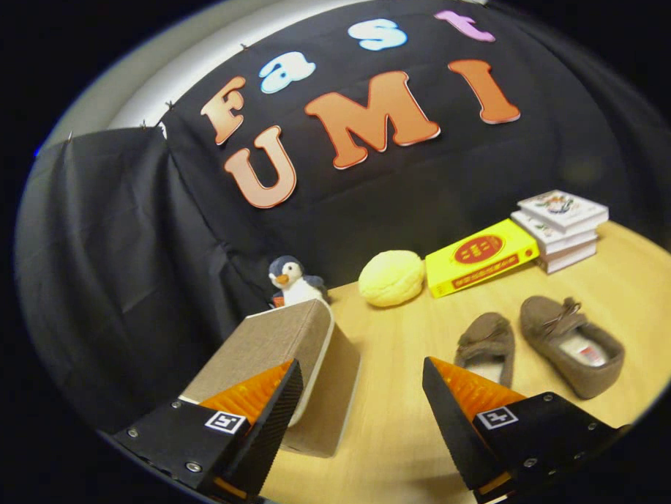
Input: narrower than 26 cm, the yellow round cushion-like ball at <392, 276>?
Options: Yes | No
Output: Yes
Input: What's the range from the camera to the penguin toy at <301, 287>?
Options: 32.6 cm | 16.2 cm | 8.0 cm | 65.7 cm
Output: 65.7 cm
